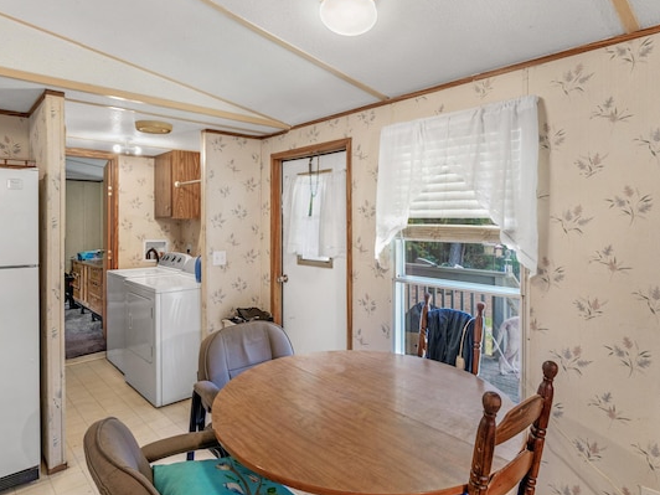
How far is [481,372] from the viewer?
226 centimetres

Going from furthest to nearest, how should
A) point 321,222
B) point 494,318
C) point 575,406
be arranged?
1. point 321,222
2. point 494,318
3. point 575,406

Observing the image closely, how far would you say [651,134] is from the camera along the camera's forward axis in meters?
1.49

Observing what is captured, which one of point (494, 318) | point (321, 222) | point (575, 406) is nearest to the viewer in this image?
point (575, 406)

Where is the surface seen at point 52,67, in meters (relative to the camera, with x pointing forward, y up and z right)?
(2.14, 0.96, -1.46)

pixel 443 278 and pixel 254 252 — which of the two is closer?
pixel 443 278

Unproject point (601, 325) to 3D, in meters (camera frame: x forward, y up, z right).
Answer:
(1.66, -0.33, 1.17)

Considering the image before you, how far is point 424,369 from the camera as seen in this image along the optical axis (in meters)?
1.87

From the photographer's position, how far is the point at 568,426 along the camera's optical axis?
5.80 ft

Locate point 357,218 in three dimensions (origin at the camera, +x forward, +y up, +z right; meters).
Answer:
(2.70, 0.20, 0.20)

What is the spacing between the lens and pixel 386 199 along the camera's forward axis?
2426 mm

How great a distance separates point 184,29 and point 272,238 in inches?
74.3

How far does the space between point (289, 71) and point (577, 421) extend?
2232 mm

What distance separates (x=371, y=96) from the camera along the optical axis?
7.89ft

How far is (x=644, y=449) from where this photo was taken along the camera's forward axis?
1.56 meters

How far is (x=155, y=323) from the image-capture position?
3159 mm

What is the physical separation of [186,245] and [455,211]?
360 cm

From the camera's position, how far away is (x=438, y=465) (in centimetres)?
111

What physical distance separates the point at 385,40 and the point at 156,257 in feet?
12.4

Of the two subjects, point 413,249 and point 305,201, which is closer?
point 413,249

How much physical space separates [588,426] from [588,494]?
301mm

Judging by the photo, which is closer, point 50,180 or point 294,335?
point 50,180

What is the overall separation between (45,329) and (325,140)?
2.12 meters
